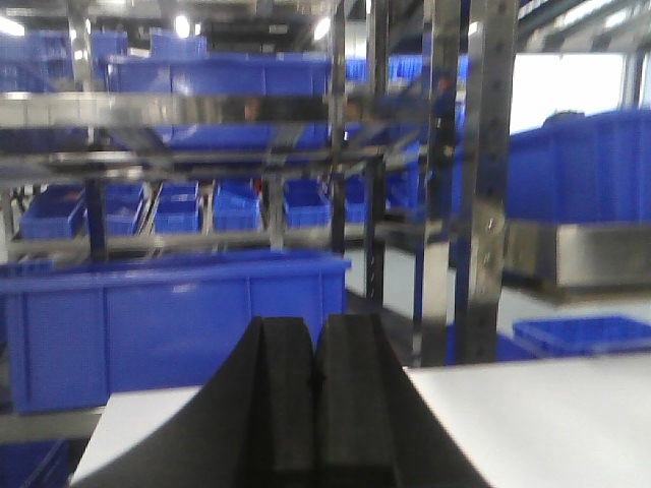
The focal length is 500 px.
Looking through the camera, the spot at (615, 360) is about 26.6 inches away.
From the camera's viewpoint, the closer of the spot at (264, 74) and the spot at (542, 241) is the spot at (542, 241).
The spot at (552, 199) appears at a camera distance of 30.6 inches.
From the viewpoint of this photo, the spot at (535, 214) is 32.7 inches away.
The 3D distance between the spot at (446, 415) and the spot at (386, 346) comes to 19.6 inches.
Comparing how far the spot at (446, 415) and the spot at (386, 346) are from the camera, the farther is the spot at (446, 415).
The straight-line distance between the spot at (542, 241) and the spot at (552, 199) is 5.7 inches.
